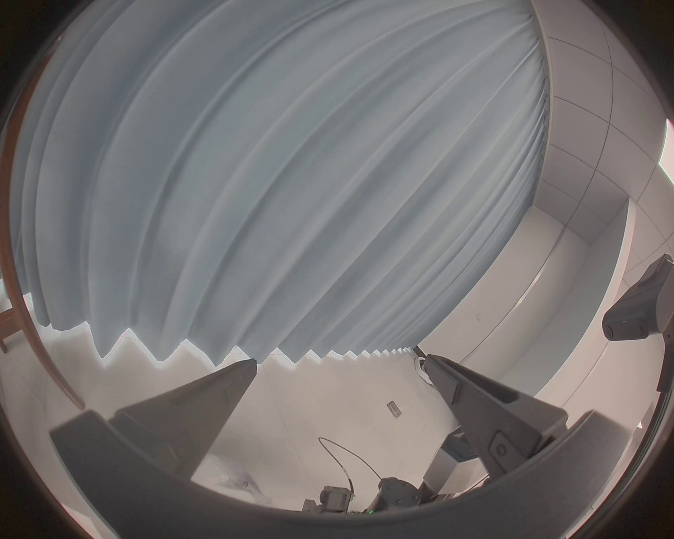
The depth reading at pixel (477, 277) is 178.3 centimeters.
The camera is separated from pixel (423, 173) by 46.3 centimeters.
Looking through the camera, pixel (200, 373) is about 48.2 centimeters away.
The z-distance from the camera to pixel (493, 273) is 185.1 centimeters.
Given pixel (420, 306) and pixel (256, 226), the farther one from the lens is pixel (420, 306).
